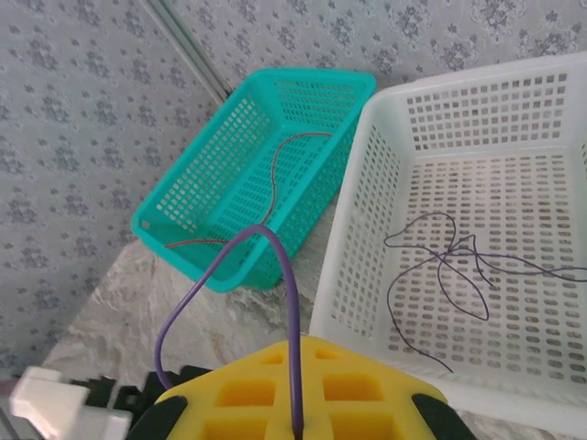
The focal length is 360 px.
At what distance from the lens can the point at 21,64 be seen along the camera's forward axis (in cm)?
57.3

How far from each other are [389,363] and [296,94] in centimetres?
43.9

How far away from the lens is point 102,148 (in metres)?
0.69

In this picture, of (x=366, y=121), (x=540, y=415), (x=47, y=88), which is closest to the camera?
(x=540, y=415)

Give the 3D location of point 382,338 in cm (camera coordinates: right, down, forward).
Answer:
(9.6, 12.9, 38.9)

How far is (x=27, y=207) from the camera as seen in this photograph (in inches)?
24.19

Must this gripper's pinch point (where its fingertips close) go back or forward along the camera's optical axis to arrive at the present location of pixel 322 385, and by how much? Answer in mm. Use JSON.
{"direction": "back", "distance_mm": 25}

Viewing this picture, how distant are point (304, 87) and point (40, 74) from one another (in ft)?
1.45

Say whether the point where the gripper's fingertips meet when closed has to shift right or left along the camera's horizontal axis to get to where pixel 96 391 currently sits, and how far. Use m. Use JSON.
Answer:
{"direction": "left", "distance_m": 0.095}

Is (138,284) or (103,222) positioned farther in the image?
(103,222)

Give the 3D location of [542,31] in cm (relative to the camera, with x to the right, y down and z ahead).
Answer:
(31.6, -24.1, 45.2)

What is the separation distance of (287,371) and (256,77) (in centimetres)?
61.3

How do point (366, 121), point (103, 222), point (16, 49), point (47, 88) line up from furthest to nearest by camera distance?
point (103, 222) > point (47, 88) > point (16, 49) > point (366, 121)

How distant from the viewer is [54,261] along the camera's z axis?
2.183ft

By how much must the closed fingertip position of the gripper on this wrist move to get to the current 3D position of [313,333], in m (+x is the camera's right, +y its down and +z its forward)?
(0.016, 0.066, 0.228)

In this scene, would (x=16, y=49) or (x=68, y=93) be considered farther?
(x=68, y=93)

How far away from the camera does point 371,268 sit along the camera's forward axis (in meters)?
0.40

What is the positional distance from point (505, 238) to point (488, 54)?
0.29 meters

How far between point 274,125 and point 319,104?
118mm

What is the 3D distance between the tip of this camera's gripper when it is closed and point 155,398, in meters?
0.17

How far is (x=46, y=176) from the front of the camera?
2.061 feet

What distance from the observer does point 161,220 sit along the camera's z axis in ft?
1.85

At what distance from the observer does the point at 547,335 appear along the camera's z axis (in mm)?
328

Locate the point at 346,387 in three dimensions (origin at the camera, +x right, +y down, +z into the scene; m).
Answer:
(0.010, 0.034, 0.072)

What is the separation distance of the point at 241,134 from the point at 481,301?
455 millimetres

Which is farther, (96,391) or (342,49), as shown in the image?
(342,49)

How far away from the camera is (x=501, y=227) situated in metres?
0.40
